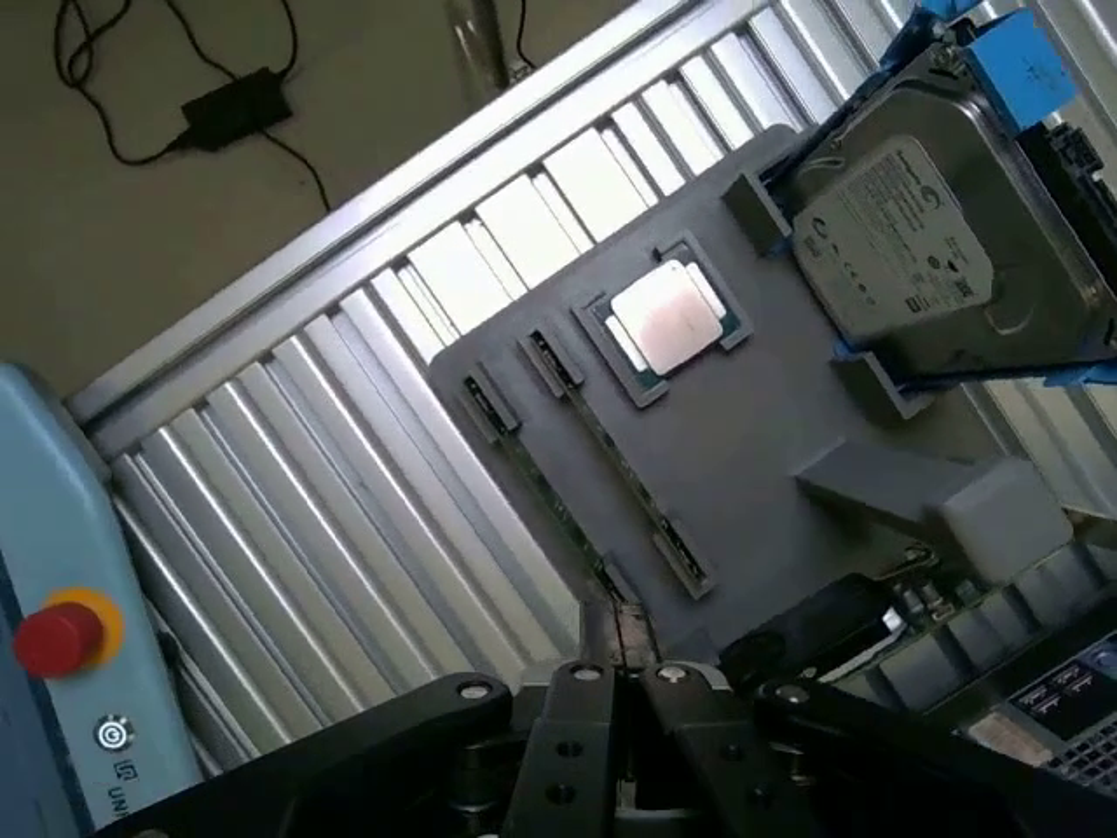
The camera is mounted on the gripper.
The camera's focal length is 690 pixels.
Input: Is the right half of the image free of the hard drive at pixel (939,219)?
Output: no
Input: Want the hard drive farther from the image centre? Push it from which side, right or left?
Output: left
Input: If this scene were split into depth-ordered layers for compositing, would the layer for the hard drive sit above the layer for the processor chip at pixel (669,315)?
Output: yes
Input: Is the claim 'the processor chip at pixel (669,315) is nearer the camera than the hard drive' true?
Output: no
